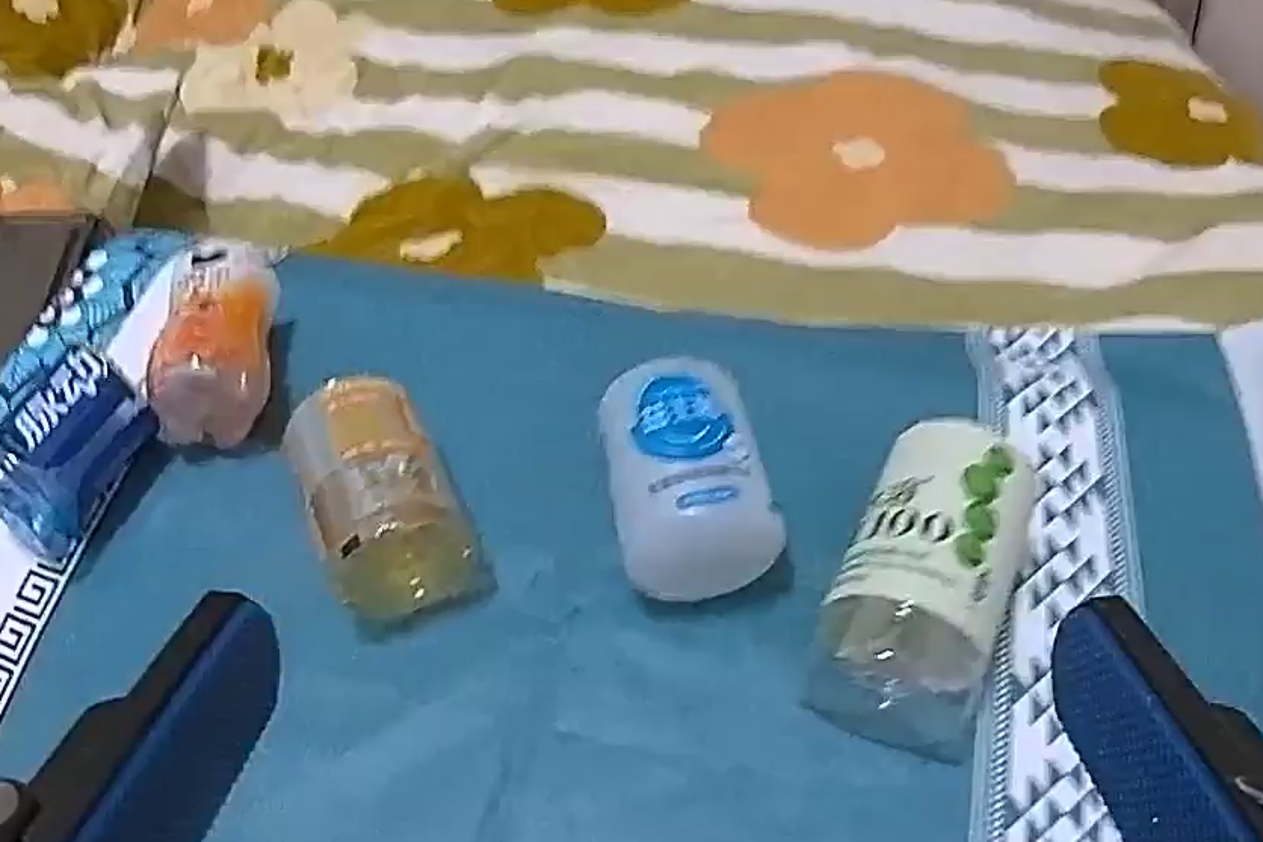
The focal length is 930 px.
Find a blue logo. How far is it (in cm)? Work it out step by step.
Pixel: (683, 421)
Endpoints: (633, 417), (730, 417)
Apparent size = 730 - 633 = 97 px
True size ≈ 3.6 cm
Depth = focal length · true size / apparent size = 930 · 3.6 / 97 = 34.5 cm
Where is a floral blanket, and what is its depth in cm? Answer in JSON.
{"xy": [742, 114], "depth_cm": 90.0}
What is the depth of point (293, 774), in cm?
30.3
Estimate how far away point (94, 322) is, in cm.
46.7
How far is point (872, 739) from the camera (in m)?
0.31
